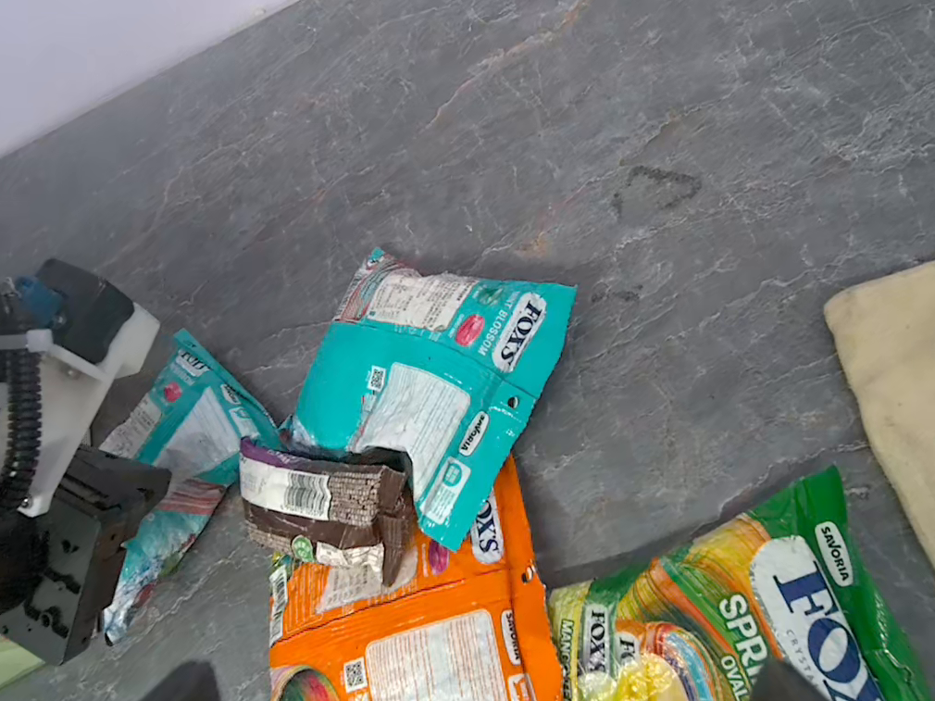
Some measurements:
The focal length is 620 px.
In standard image pixel coordinates, would the check x(the large teal packet at x=429, y=374) < x(the small teal packet at x=183, y=414) pass?
Answer:
no
Where would the dark brown bar land, bottom or top, once the image is given a quarter-turn counterclockwise?
Answer:
bottom
To line the small teal packet at x=183, y=414 up vertically with the large teal packet at x=429, y=374 in the picture, must the small teal packet at x=183, y=414 slide to the left?
Answer:
no
Should the operator aim the camera further left or right to push the dark brown bar out of the frame sooner?
Answer:
right
